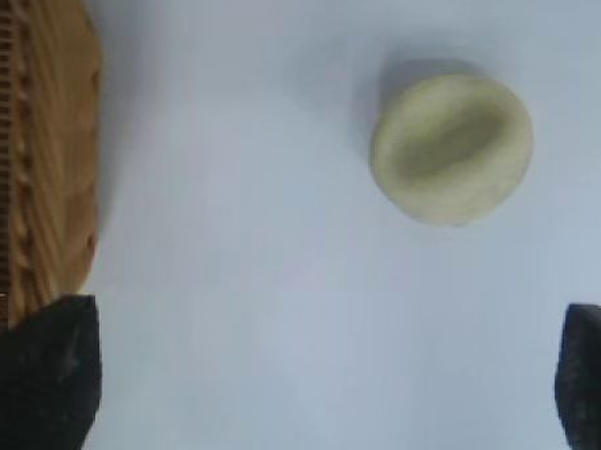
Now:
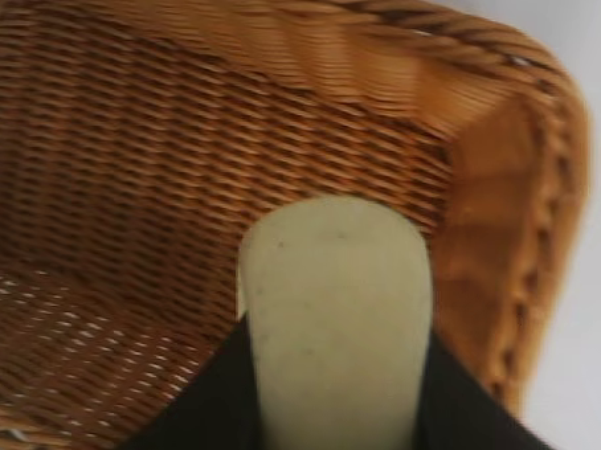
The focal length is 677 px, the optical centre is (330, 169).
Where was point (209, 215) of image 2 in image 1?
out of view
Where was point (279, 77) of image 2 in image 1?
out of view
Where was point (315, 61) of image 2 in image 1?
out of view
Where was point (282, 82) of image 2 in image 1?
out of view
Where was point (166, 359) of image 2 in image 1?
out of view
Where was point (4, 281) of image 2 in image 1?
out of view
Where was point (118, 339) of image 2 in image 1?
out of view
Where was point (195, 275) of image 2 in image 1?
out of view
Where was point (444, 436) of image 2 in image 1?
on the gripper
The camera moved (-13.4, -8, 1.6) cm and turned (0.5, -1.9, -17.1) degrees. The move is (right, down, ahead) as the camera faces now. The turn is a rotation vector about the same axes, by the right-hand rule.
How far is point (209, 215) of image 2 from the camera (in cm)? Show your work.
In image 1: out of view, so can't triangulate
Estimated depth ≈ 29.8 cm
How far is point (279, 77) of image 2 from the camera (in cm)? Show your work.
In image 1: out of view, so can't triangulate
Estimated depth ≈ 28.2 cm
